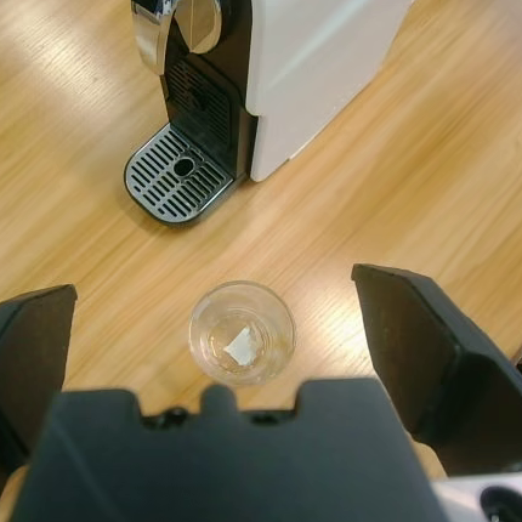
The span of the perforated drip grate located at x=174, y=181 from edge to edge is 82mm.
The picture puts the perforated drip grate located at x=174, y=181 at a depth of 321mm.
